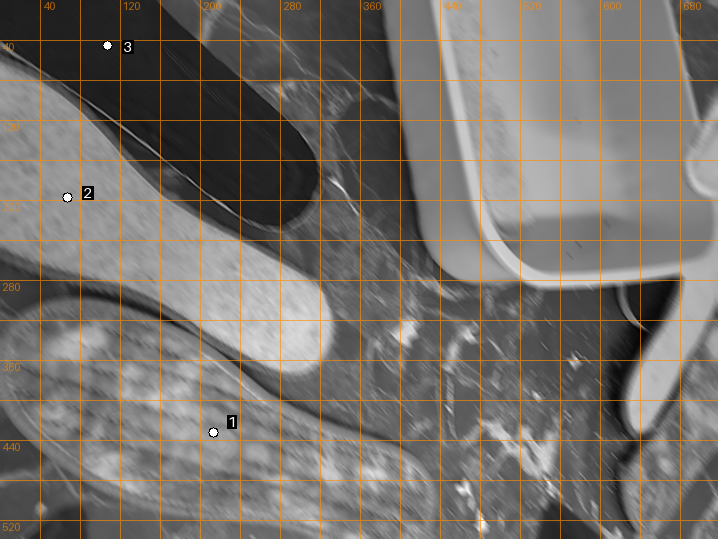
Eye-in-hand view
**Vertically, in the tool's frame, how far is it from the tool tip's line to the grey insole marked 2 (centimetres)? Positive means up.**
2.3

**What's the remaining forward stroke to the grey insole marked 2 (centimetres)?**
14.2

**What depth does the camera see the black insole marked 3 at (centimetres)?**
23.1

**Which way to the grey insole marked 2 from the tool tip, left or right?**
left

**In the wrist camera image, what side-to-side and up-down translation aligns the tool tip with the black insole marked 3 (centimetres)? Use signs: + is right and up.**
[-10.7, 8.4]

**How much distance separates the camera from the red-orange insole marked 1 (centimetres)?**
22.0

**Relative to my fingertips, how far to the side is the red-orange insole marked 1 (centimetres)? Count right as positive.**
-5.0

